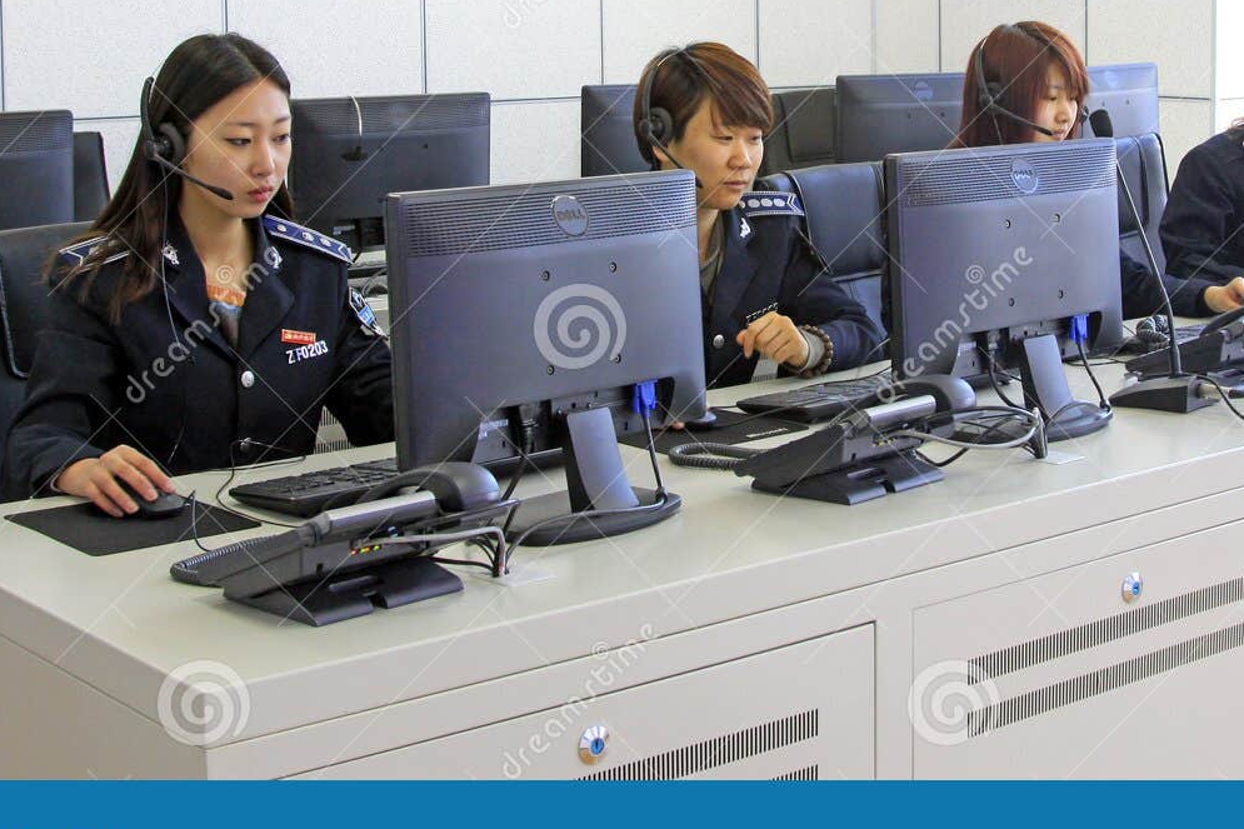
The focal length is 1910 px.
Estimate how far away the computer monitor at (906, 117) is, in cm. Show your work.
Endpoints: (834, 115), (960, 115)
Actual size ≈ 30.8 cm
Size in the image = 960 − 834 = 126 px
Depth = focal length × actual size / size in the image = 1910 × 30.8 / 126 = 466.9 cm
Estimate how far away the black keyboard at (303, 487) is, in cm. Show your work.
Endpoints: (234, 500), (398, 471)
Actual size ≈ 20.7 cm
Size in the image = √((398 − 234)² + (500 − 471)²) = 167 px
Depth = focal length × actual size / size in the image = 1910 × 20.7 / 167 = 236.7 cm
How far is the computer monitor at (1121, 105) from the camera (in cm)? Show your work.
Endpoints: (1087, 100), (1160, 100)
Actual size ≈ 19.0 cm
Size in the image = 1160 − 1087 = 73 px
Depth = focal length × actual size / size in the image = 1910 × 19.0 / 73 = 497.1 cm
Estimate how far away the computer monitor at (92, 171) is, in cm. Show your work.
Endpoints: (92, 131), (92, 221)
Actual size ≈ 18.6 cm
Size in the image = 221 − 131 = 90 px
Depth = focal length × actual size / size in the image = 1910 × 18.6 / 90 = 394.7 cm
